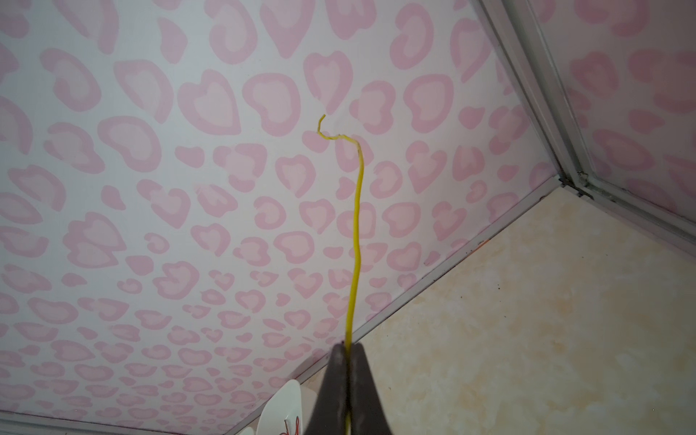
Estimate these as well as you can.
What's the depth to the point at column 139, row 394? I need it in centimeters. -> 62.0 centimeters
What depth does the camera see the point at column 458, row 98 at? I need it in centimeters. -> 33.5 centimeters
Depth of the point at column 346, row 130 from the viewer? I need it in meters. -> 0.341 meters
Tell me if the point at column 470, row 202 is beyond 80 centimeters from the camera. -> no
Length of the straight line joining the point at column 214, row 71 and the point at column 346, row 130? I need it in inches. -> 6.8 inches
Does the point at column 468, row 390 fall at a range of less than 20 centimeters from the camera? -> no
